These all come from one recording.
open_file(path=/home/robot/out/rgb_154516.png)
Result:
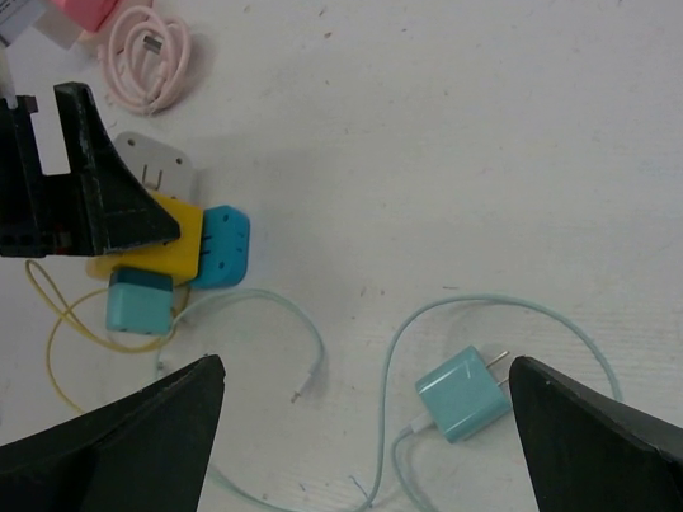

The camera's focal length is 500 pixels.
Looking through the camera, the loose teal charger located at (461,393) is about 0.285 meters away.
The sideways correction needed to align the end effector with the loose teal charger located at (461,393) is 0.053 meters to the right.
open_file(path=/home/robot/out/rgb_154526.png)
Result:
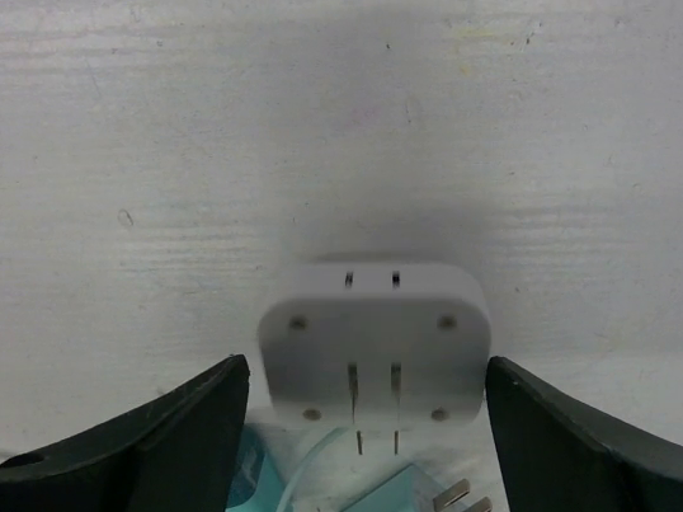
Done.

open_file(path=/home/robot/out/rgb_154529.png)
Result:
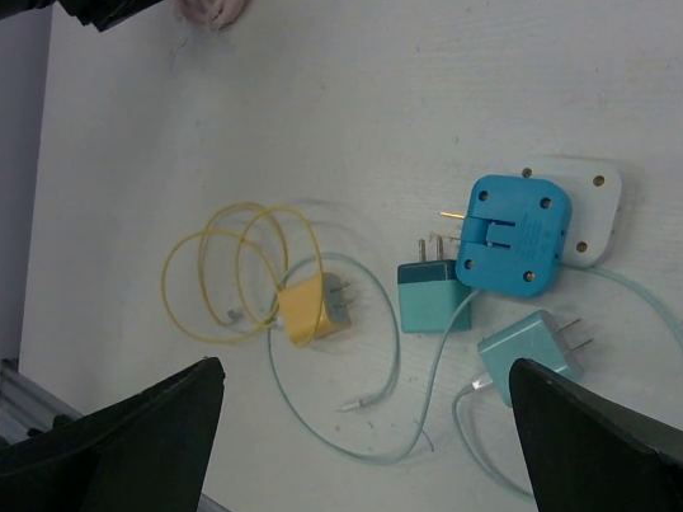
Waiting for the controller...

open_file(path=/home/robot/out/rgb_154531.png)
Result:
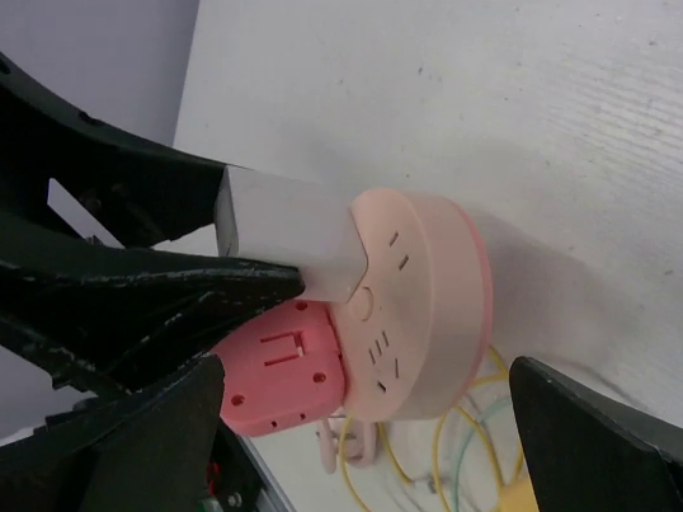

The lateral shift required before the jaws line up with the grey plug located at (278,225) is 0.036 meters to the left.
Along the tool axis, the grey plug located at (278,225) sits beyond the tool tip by 0.072 meters.
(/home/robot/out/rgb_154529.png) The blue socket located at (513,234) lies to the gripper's right.
